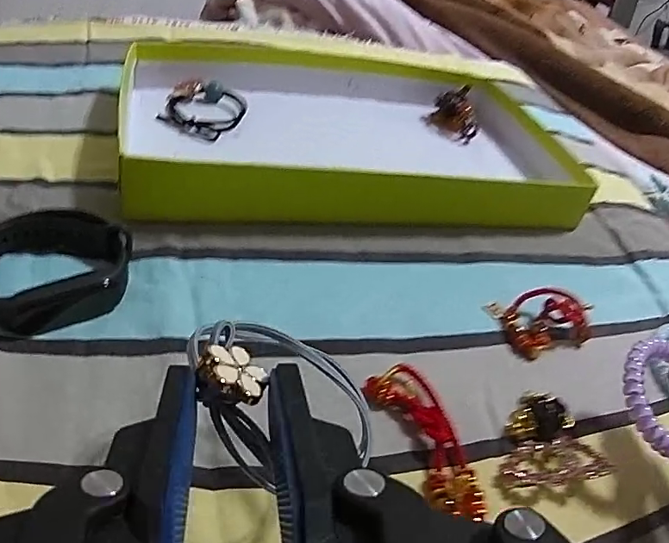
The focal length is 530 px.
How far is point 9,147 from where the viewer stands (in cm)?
24.6

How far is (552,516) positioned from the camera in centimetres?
17.2

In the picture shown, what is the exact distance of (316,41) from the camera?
0.451 meters

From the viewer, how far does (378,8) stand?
641 mm

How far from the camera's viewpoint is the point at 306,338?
206 millimetres

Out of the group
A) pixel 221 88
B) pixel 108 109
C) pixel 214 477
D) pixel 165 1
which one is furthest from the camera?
pixel 165 1

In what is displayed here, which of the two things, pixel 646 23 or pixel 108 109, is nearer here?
pixel 108 109

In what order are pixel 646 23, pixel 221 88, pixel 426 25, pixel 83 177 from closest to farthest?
pixel 83 177
pixel 221 88
pixel 426 25
pixel 646 23

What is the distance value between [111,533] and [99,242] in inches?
6.20

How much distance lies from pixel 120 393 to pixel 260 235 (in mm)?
103

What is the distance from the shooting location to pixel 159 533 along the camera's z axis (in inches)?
2.69

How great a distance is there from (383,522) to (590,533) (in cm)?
14.8

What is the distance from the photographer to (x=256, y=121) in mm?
318

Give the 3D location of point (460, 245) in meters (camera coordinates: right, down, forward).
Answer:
(0.067, -0.013, 0.276)

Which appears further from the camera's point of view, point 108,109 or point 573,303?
point 108,109

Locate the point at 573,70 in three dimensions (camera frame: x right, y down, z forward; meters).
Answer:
(0.373, -0.289, 0.702)

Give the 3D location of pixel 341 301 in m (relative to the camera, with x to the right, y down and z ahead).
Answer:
(0.003, 0.013, 0.225)

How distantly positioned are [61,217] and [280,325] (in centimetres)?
10.1

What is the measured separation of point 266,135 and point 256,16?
47.8 centimetres

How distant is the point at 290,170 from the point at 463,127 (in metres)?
0.193

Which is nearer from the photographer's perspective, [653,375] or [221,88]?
[653,375]

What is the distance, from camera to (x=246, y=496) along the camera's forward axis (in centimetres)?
15.3

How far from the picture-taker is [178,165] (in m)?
0.212
